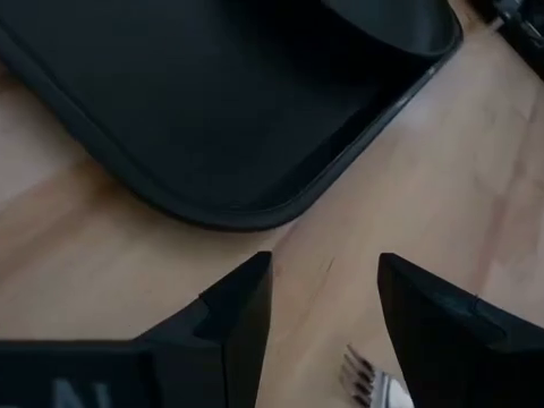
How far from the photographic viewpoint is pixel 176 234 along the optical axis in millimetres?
198

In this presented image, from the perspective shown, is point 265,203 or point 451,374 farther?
point 265,203

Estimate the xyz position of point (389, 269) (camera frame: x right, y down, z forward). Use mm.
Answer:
(30, 17, 93)

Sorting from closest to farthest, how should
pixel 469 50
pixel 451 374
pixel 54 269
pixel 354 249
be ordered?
pixel 451 374
pixel 54 269
pixel 354 249
pixel 469 50

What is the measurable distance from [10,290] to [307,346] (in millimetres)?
144

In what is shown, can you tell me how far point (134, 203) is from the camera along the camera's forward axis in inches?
7.55

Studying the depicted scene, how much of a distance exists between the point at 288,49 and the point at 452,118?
19.2cm

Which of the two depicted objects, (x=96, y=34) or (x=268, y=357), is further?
(x=96, y=34)

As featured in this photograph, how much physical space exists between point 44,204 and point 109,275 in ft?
0.144

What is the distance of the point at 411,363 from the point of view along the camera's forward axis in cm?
8.1

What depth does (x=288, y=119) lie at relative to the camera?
10.48 inches

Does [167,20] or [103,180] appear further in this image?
[167,20]

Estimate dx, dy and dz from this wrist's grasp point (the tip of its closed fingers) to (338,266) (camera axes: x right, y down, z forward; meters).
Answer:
(0.026, 0.021, 0.127)

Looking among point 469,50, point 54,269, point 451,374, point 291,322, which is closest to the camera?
point 451,374

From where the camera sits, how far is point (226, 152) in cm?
23.1

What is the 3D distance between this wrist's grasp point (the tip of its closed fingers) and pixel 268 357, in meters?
0.103

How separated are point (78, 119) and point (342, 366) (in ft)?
0.619

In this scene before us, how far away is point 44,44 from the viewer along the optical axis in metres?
0.207

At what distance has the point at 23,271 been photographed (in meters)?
0.162

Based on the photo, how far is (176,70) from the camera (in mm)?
240

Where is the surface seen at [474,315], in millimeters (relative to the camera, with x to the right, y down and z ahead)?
(37, 21, 65)

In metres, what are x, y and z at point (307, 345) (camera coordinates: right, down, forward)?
(0.020, 0.080, 0.206)

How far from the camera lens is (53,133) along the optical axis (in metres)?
0.189

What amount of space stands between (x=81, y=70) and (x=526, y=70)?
612 millimetres

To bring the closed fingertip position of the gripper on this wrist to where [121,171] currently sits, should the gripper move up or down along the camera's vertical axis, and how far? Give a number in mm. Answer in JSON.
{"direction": "up", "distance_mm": 35}

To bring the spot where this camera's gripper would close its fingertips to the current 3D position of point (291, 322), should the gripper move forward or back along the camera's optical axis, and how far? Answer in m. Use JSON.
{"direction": "forward", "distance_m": 0.099}

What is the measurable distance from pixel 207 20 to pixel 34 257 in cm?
19.6
